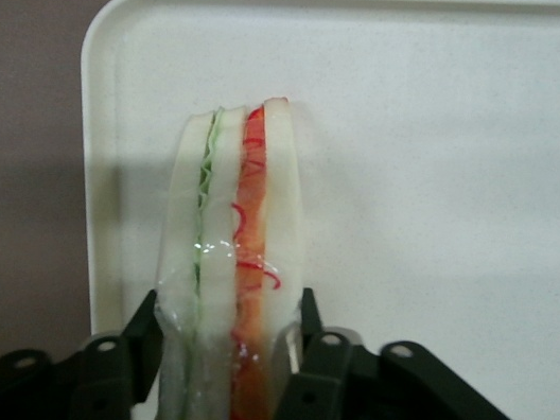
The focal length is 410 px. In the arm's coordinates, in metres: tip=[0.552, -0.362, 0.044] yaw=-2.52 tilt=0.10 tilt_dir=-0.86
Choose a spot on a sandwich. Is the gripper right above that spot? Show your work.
Sandwich: pixel (231, 266)
Spot straight below the gripper: (257, 307)
Offset right in the picture ≈ -0.006 m
Offset up in the picture ≈ 0.024 m
Picture right, in the arm's axes = (cos(yaw), sin(yaw)) = (cos(-2.52), sin(-2.52)) = (-0.813, -0.582)
Picture up, in the arm's axes = (-sin(yaw), cos(yaw)) = (0.582, -0.813)
Move = offset right × picture right + offset up × picture up = -0.006 × (-0.813, -0.582) + 0.024 × (0.582, -0.813) = (0.019, -0.016) m
Target = tip + move = (0.552, -0.362) + (0.019, -0.016) = (0.571, -0.378) m
Distance to move = √(0.019² + (-0.016)²) = 0.025 m
Lined up (within 0.02 m)? 0.025 ≥ 0.02, so no
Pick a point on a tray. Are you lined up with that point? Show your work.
Tray: pixel (455, 151)
Spot straight below the gripper: (257, 307)
Offset right in the picture ≈ 0.093 m
Offset up in the picture ≈ 0.061 m
Picture right, in the arm's axes = (cos(yaw), sin(yaw)) = (cos(-2.52), sin(-2.52)) = (-0.813, -0.582)
Picture up, in the arm's axes = (-sin(yaw), cos(yaw)) = (0.582, -0.813)
Move = offset right × picture right + offset up × picture up = 0.093 × (-0.813, -0.582) + 0.061 × (0.582, -0.813) = (-0.040, -0.104) m
Target = tip + move = (0.552, -0.362) + (-0.040, -0.104) = (0.512, -0.466) m
Distance to move = √((-0.040)² + (-0.104)²) = 0.111 m
Lined up (within 0.02 m)? 0.111 ≥ 0.02, so no
